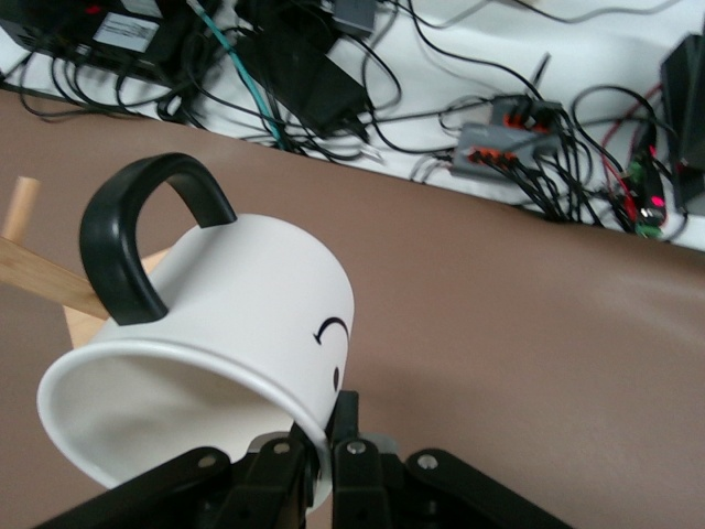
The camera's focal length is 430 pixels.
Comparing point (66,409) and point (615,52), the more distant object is point (615,52).
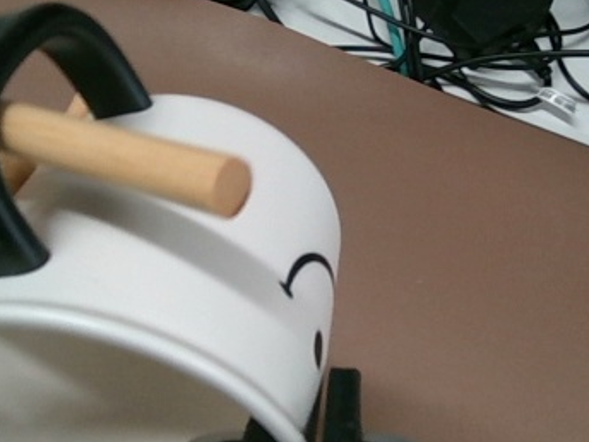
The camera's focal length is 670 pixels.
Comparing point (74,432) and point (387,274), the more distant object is point (387,274).
